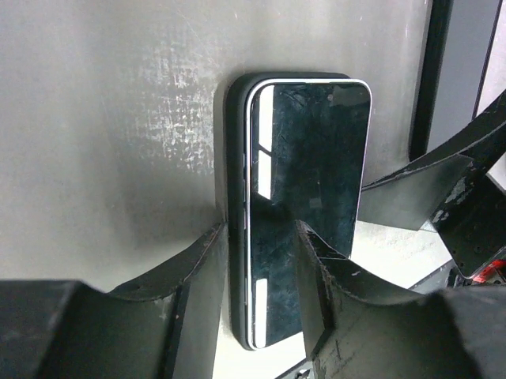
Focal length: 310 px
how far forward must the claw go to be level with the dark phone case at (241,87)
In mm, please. Approximately 32 millimeters.
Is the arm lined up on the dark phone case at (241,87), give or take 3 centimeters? no
